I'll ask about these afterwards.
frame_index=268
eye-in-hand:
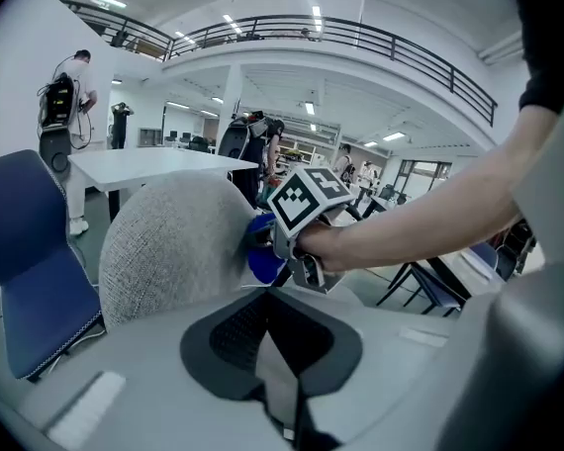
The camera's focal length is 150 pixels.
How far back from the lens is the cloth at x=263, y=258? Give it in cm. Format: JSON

{"result_cm": 28}

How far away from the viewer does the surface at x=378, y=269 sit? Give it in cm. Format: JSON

{"result_cm": 153}

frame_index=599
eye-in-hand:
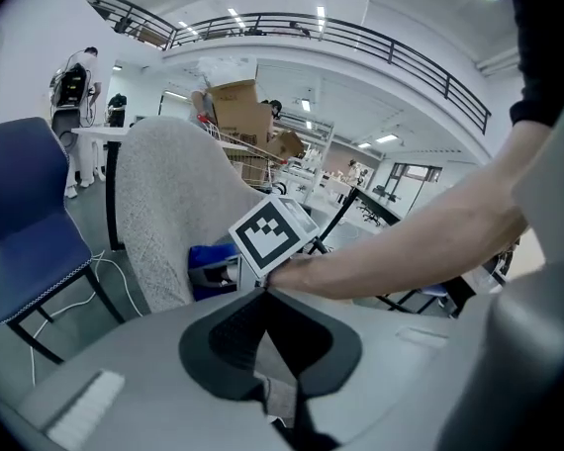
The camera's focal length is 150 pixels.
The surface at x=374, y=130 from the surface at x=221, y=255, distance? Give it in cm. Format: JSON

{"result_cm": 581}

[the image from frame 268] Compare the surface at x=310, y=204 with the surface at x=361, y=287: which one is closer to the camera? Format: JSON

{"result": "surface at x=310, y=204"}

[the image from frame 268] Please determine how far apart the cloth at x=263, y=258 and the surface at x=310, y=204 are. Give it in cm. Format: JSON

{"result_cm": 16}

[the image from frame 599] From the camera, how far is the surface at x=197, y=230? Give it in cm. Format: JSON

{"result_cm": 25}

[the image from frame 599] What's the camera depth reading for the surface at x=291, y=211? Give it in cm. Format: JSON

{"result_cm": 17}

